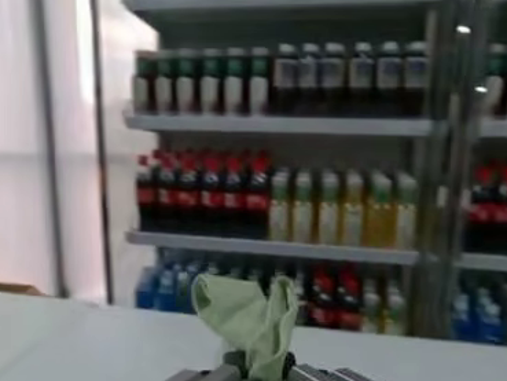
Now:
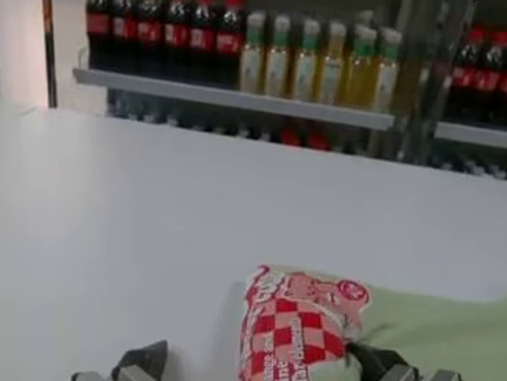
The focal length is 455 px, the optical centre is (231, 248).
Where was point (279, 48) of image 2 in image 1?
[303, 202]
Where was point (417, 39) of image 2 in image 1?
[431, 182]
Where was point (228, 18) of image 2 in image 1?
[256, 180]
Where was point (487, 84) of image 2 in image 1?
[505, 216]
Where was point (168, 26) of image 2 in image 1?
[204, 193]
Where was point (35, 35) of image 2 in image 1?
[96, 195]
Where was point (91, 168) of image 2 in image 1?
[125, 376]
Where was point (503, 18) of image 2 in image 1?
out of view
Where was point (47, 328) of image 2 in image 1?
out of view
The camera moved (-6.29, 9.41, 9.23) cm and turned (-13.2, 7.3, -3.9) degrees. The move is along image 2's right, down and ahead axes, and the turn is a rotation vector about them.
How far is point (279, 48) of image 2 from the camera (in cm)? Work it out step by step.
Match in image 1: (303, 202)
Lens distortion: small
With the camera's turn undone = (303, 202) rotated by (13.2, -7.3, 3.9) degrees = (253, 96)
Disparity in y = 96 − 48 = 48 px
Pixels from centre = 96 − 248 = -152 px
Depth = (focal length × move down − pixels from centre × move ahead) / disparity = (455 × 9.41 − (-152) × 9.23) / 48 = (4281.55 − (-1402.96)) / 48 = 5684.51 / 48 = 118.4 cm
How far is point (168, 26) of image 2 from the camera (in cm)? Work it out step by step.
Match in image 1: (204, 193)
Lens distortion: small
With the camera's turn undone = (204, 193) rotated by (13.2, -7.3, 3.9) degrees = (149, 76)
Disparity in y = 76 − 26 = 50 px
Pixels from centre = 76 − 248 = -172 px
Depth = (focal length × move down − pixels from centre × move ahead) / disparity = (455 × 9.41 − (-172) × 9.23) / 50 = (4281.55 − (-1587.56)) / 50 = 5869.11 / 50 = 117.4 cm
